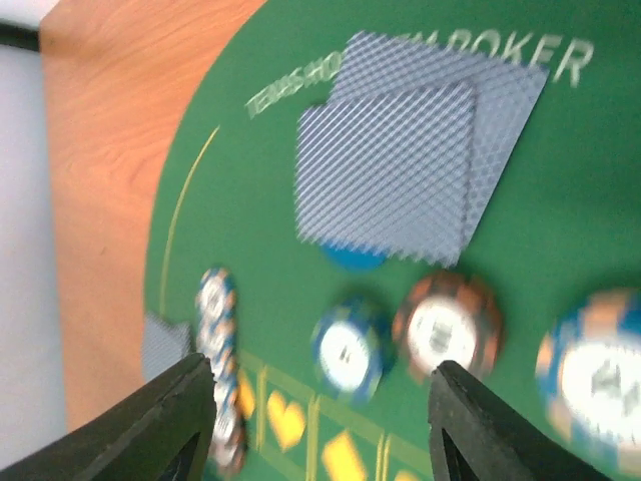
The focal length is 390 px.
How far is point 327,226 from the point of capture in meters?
0.189

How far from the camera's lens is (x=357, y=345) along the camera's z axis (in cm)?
17.0

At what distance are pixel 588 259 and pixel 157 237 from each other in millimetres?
304

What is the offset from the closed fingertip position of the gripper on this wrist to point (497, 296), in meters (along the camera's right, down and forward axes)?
(0.061, -0.014, 0.042)

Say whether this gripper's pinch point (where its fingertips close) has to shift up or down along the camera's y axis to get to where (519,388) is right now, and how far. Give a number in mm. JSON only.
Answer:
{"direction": "down", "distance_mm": 18}

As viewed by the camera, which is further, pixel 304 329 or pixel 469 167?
pixel 304 329

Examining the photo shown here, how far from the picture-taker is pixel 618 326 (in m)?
0.104

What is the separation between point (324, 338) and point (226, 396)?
117 millimetres

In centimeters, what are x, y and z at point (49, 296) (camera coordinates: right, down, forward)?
(-44.3, 9.2, 63.5)

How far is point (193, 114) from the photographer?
27.0 cm

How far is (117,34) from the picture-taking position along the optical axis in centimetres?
35.2

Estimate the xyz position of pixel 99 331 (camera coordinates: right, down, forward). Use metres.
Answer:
(-0.270, 0.112, 0.476)

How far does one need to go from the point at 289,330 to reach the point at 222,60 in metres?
0.168

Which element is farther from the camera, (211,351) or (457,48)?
(211,351)

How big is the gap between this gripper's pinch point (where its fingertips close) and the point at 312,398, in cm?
12.7

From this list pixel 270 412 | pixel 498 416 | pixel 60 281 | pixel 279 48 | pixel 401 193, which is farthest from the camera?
pixel 60 281

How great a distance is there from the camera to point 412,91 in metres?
0.150

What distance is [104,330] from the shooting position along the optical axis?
1.518 ft

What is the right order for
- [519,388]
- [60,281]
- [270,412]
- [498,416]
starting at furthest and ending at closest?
[60,281]
[270,412]
[519,388]
[498,416]

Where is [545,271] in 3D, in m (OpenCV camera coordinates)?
(0.072, 0.010, 0.126)

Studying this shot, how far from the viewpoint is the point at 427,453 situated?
0.164 meters

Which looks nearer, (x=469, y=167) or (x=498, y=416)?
(x=498, y=416)

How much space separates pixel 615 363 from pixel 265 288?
0.552ft

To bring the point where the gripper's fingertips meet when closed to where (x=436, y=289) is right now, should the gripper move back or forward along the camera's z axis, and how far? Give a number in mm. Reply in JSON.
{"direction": "forward", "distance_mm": 51}

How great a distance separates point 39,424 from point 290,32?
76.5cm

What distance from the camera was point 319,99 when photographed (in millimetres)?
187

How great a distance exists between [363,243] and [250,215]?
8.7 centimetres
